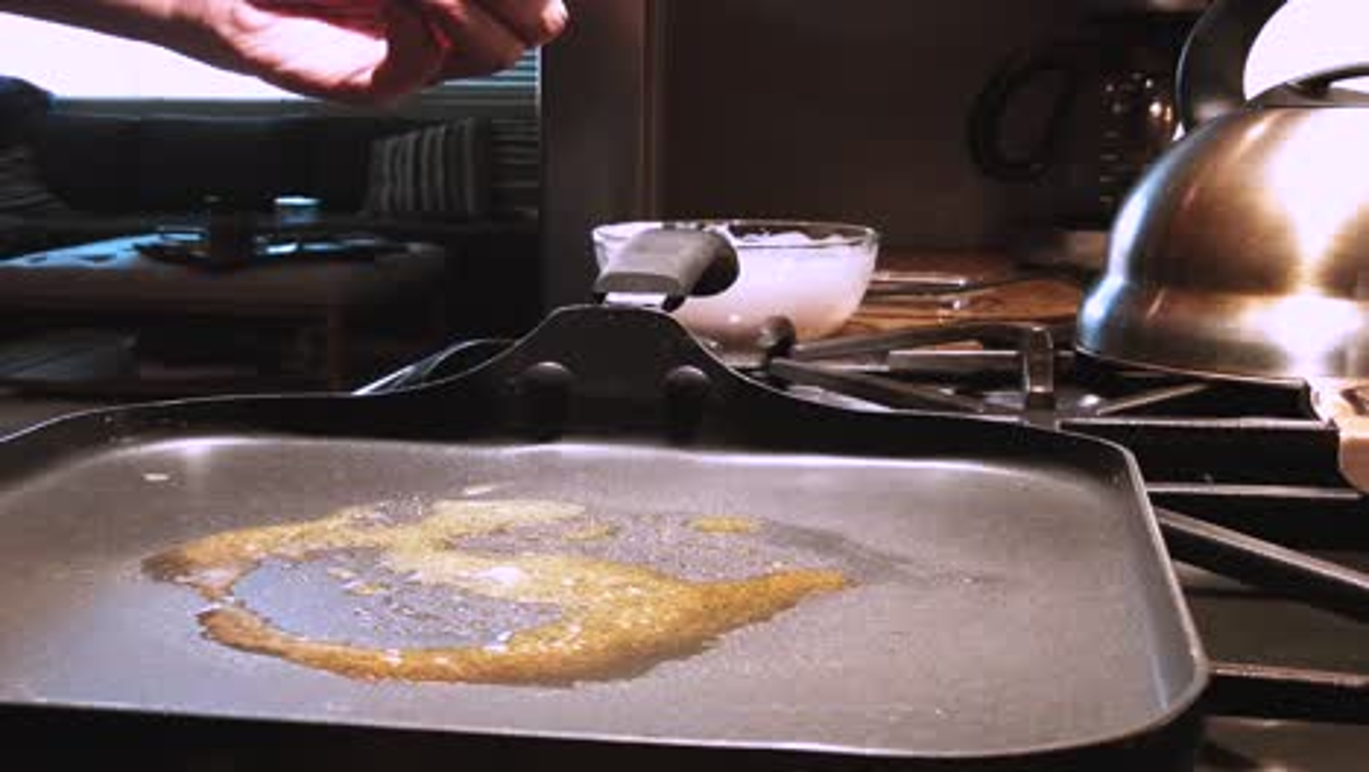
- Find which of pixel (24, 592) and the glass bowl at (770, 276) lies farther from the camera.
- The glass bowl at (770, 276) is the more distant one.
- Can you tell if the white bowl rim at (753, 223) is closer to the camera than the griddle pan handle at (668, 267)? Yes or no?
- no
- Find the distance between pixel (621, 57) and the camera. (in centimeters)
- 167.1 centimeters.
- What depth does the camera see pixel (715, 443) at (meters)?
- It's roughly 1.034 meters from the lens.
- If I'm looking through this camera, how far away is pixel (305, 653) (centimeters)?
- About 82.1 centimeters.
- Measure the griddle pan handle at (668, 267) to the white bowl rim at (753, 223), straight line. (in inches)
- My estimate is 15.0 inches.
